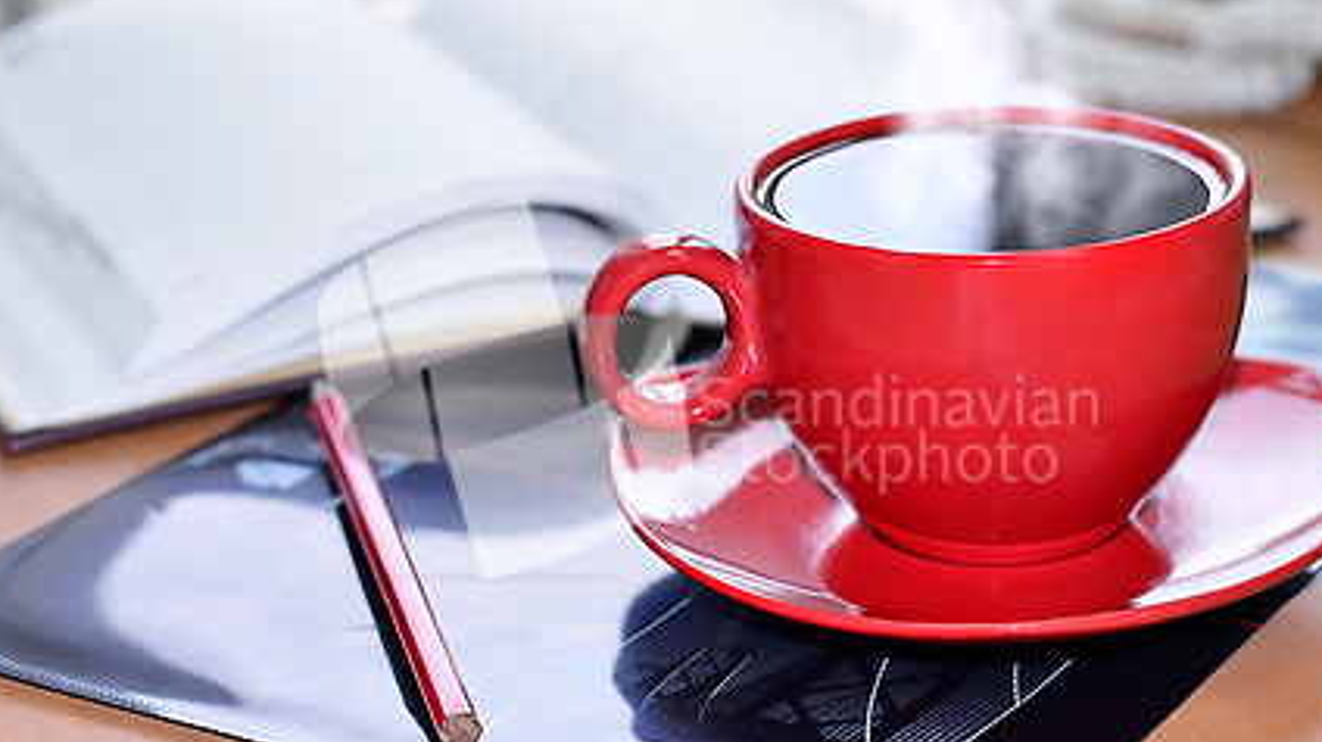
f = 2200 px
Give the true size of the dark coffee in cup at x=989, y=188 along its longest axis. Measured end to end, the dark coffee in cup at x=989, y=188 is approximately 87 mm.
what length is the red coffee cup at x=968, y=328 The estimate for the length of the red coffee cup at x=968, y=328 is 114 mm.
